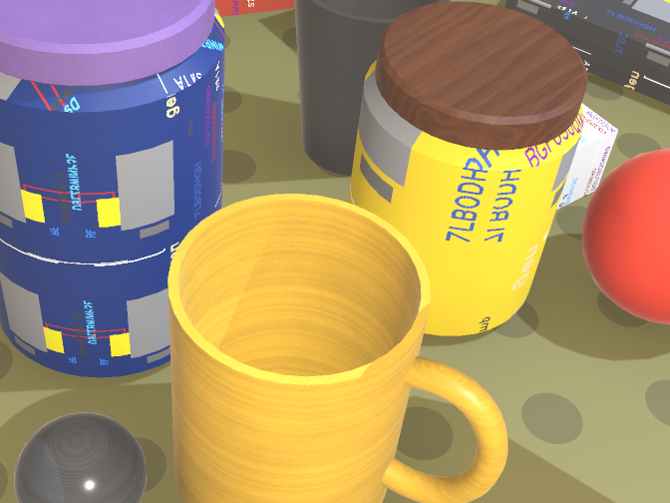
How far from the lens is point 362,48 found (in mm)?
437

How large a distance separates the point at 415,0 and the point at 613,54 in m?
0.151

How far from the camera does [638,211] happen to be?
407 mm

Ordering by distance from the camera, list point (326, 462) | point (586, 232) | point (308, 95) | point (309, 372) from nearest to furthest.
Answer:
point (326, 462) → point (309, 372) → point (586, 232) → point (308, 95)

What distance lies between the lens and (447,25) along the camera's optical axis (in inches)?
15.26

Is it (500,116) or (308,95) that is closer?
(500,116)

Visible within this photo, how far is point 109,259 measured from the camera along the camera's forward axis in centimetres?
34.7

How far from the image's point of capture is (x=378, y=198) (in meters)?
0.391

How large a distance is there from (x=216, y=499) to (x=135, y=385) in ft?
0.262

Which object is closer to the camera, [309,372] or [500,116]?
[500,116]

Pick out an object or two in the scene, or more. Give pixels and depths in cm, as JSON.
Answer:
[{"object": "mug", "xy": [308, 320], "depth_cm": 37.7}, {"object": "jar", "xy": [470, 151], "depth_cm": 35.8}]

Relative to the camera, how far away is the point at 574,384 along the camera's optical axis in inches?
16.43

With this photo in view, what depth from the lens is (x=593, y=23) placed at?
568 mm

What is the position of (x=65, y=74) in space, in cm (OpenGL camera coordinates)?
(-7.9, 5.2, -29.7)

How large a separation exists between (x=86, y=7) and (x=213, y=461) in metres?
0.145

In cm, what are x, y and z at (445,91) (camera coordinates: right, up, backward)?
(3.9, 5.7, -35.6)

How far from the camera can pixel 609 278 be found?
16.60 inches

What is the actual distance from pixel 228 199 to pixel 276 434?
0.201 metres
